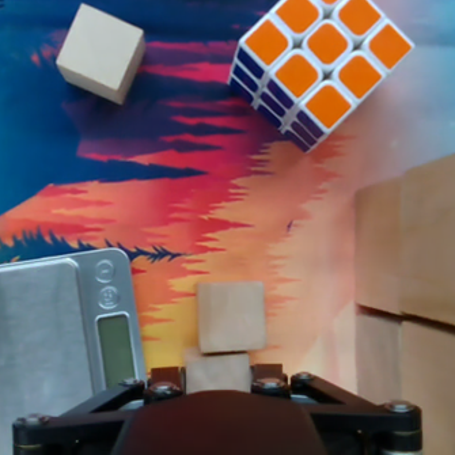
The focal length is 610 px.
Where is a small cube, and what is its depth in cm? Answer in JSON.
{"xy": [216, 370], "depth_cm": 27.1}
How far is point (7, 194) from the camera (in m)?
0.300
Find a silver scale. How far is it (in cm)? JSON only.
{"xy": [12, 332], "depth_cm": 28.3}
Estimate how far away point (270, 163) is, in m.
0.312
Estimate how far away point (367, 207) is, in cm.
29.7
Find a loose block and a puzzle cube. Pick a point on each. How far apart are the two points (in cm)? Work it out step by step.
Loose block: at (102, 52), depth ≈ 27.9 cm
Puzzle cube: at (323, 50), depth ≈ 26.2 cm
Offset across the image ≈ 9.8 cm
Depth offset = 27.9 - 26.2 = 1.7 cm
Distance = √(offset across the image² + depth offset²) = √(9.8² + 1.7²) = 9.9 cm
